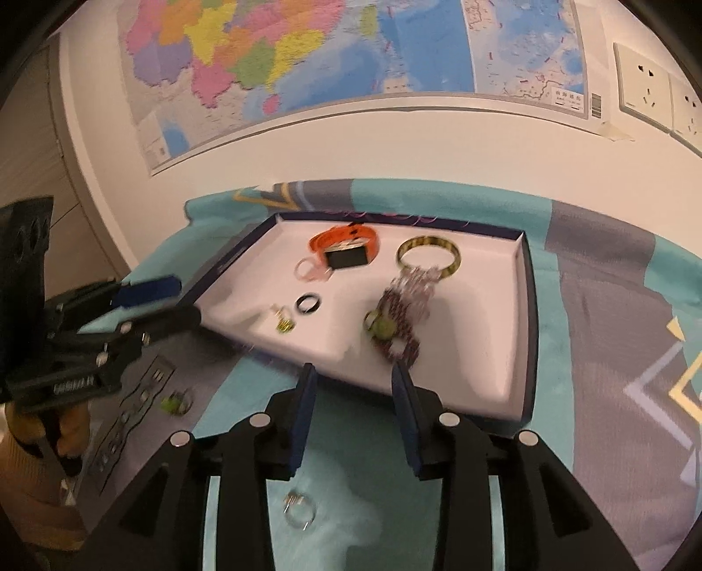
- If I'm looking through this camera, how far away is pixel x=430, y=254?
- 256 millimetres.
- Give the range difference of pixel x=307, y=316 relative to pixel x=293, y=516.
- 112 millimetres.
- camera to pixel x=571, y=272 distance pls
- 200 millimetres.
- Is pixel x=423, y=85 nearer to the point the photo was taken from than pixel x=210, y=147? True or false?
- True.
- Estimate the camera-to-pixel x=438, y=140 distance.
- 261 millimetres.
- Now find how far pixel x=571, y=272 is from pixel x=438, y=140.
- 207 millimetres.
